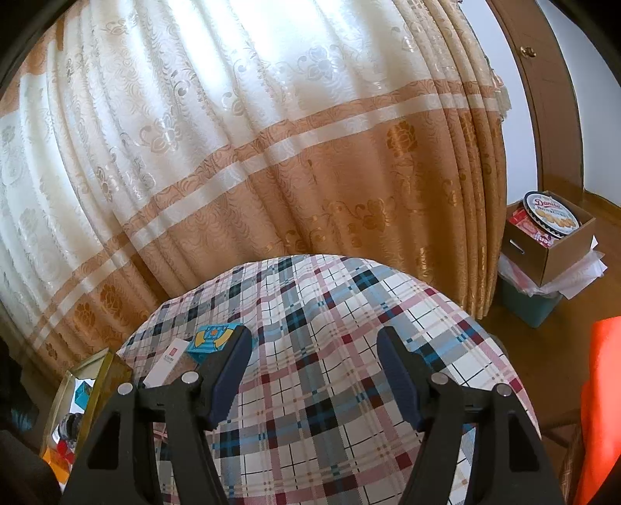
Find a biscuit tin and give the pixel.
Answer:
(550, 217)

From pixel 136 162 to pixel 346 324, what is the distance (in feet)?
1.412

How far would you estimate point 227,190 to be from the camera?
1.138 feet

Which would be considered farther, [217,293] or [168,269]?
[168,269]

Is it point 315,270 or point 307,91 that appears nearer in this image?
point 315,270

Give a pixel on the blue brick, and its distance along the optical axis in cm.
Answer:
(211, 338), 22.1 cm

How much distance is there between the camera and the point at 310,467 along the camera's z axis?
0.114 m

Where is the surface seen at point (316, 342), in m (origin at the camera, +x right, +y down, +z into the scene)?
(0.003, 0.067, 0.204)

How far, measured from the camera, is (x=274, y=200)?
426 mm

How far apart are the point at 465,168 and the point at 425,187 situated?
11.9 cm

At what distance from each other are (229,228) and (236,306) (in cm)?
16.3

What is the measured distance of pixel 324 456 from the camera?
4.64 inches

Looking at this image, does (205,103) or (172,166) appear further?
(172,166)

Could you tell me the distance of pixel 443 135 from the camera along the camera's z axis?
37.8 centimetres

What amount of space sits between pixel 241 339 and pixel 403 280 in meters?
0.163

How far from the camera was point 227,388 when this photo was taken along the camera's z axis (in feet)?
0.256

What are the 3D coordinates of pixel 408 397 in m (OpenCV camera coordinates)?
(0.034, 0.046, 0.070)

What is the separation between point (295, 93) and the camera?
0.378 m

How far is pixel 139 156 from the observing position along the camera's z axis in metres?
0.302
